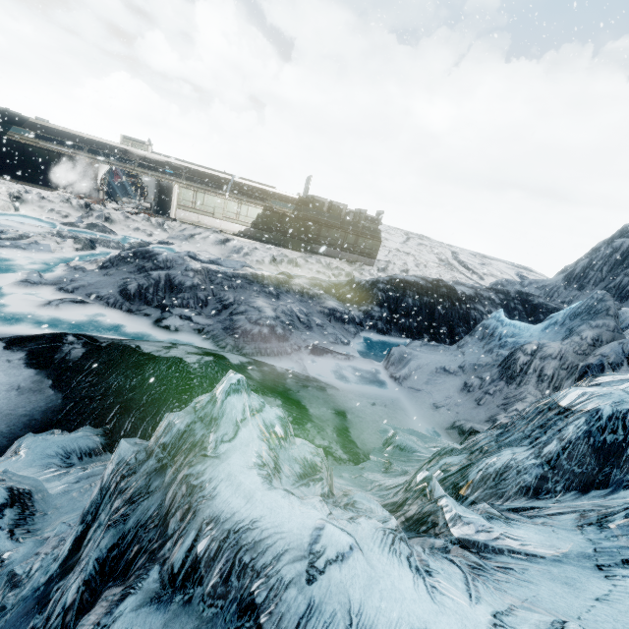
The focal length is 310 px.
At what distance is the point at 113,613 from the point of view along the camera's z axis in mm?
1420

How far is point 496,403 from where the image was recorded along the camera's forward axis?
8.82 m

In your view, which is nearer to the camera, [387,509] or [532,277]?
[387,509]

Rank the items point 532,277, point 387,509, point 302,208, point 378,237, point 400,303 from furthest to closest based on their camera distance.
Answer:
point 532,277 > point 378,237 > point 302,208 > point 400,303 > point 387,509

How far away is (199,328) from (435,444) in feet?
25.4

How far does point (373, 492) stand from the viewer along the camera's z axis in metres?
4.47

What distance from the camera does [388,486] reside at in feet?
14.5

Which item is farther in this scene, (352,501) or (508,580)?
(352,501)

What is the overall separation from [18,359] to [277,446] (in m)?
6.82

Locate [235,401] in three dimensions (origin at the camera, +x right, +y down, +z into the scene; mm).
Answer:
(-503, 553, 2000)

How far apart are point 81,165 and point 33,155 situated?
2994mm

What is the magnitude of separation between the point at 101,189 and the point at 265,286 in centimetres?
1974

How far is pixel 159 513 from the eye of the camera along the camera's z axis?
5.90 ft

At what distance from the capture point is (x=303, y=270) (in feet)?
79.7

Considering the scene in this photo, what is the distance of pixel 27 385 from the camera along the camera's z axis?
5609mm

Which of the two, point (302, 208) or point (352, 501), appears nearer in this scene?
point (352, 501)

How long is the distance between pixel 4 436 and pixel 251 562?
563cm

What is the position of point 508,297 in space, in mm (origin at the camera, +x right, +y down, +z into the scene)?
(13443, -1191, 21781)

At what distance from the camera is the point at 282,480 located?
2.03 m

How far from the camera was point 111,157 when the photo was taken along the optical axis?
2983 cm

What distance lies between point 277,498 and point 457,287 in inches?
862

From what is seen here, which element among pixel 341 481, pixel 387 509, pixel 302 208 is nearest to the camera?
pixel 387 509

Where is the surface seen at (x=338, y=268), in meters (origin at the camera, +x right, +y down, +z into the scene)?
(2.02, -3.83, 26.38)
